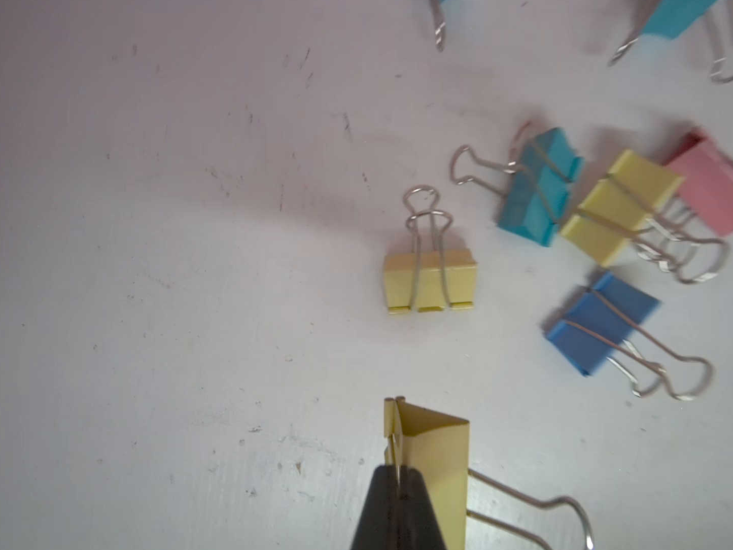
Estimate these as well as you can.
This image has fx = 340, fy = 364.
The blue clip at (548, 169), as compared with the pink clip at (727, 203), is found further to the left in the image.
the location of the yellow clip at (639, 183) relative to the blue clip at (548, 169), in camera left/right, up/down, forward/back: 0.044 meters to the right, 0.009 meters down and 0.006 meters back
